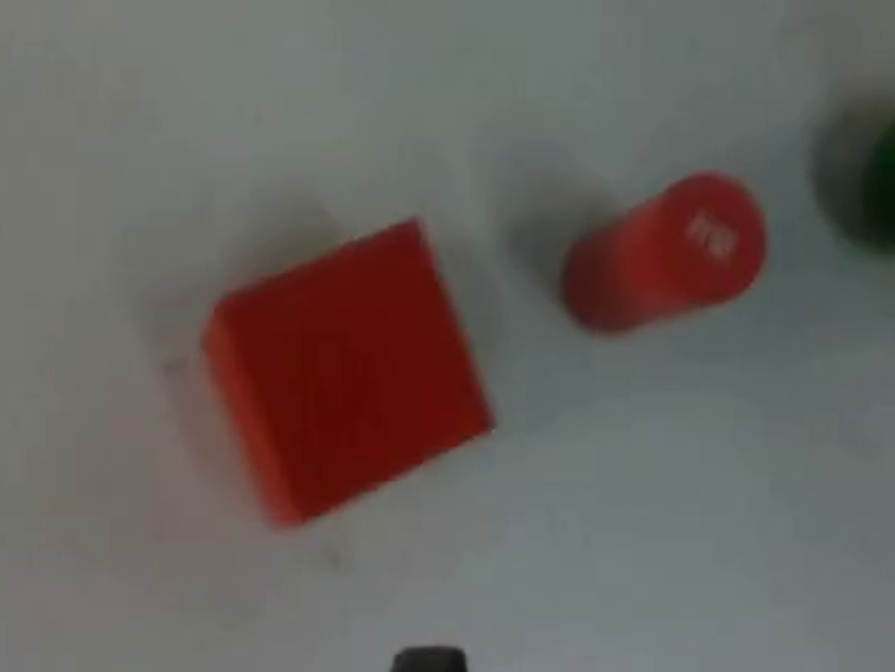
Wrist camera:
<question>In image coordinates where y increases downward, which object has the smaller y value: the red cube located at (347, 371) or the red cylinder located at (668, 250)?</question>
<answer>the red cylinder</answer>
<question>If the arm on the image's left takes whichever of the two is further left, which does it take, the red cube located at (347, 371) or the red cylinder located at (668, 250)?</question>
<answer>the red cube</answer>
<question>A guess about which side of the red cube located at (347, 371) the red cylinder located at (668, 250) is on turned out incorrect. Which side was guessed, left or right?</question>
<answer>left</answer>
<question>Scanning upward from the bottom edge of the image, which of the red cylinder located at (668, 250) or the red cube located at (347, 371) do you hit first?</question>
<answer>the red cube</answer>
